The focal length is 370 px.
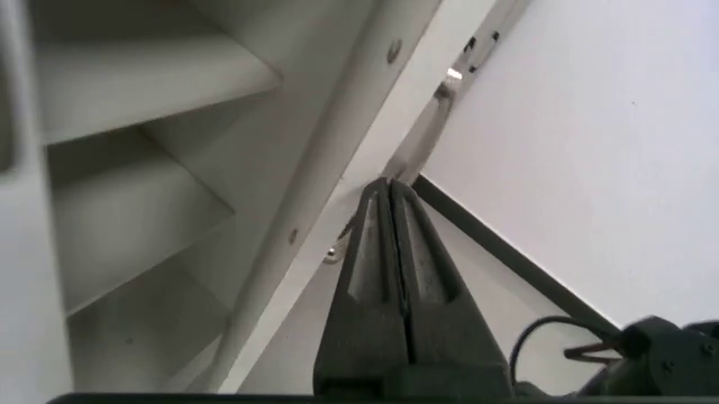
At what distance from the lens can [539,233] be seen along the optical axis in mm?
988

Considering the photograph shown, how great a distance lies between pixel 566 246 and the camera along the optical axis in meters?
0.964

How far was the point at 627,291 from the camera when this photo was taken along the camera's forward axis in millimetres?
935
